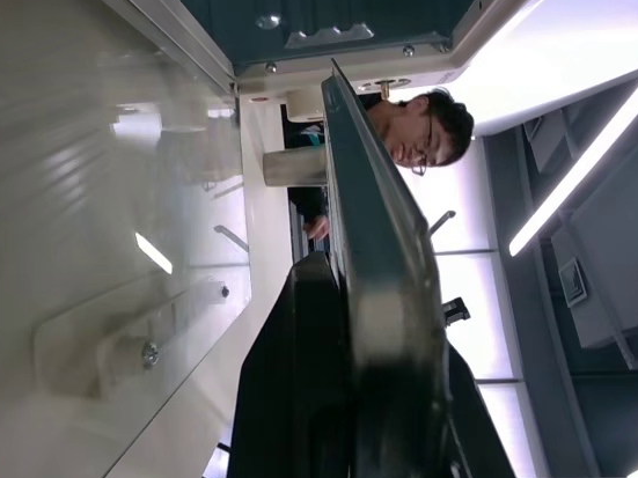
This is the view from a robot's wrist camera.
1. Give the range difference of the spot at (388, 80) relative to the spot at (87, 345).
[A] 114 mm [B] 192 mm [C] 323 mm [D] 545 mm
[B] 192 mm
2. Distance from camera: which is greater, the spot at (143, 333) or the spot at (205, 73)?
[A] the spot at (143, 333) [B] the spot at (205, 73)
[B] the spot at (205, 73)
3. The spot at (498, 27) or the spot at (271, 343): which one is nearer the camera?
[A] the spot at (498, 27) [B] the spot at (271, 343)
[B] the spot at (271, 343)
